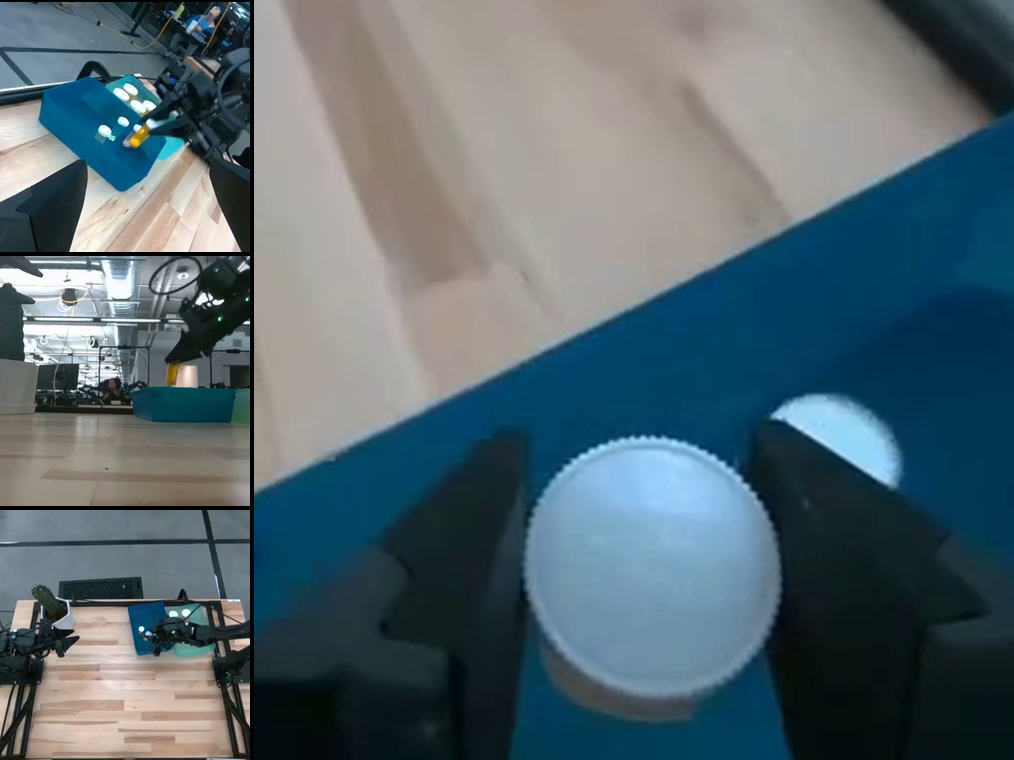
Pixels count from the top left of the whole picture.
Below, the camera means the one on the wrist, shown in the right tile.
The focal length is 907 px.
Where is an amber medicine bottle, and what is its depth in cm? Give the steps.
Pixel: (651, 568)
Edge pixels: (651, 437), (651, 719)
Size in pixels = 719 - 437 = 282 px
Actual size ≈ 2.7 cm
Depth = focal length × actual size / size in pixels = 907 × 2.7 / 282 = 8.7 cm
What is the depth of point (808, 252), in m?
0.242
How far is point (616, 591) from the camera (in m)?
0.088
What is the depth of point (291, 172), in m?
0.323
